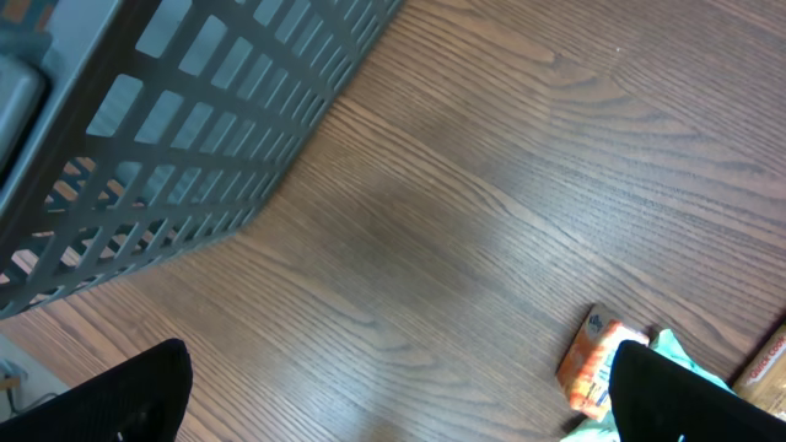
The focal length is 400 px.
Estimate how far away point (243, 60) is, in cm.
20.1
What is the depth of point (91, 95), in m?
0.132
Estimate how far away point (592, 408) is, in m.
0.294
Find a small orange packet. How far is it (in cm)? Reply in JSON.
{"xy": [585, 367], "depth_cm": 29.8}
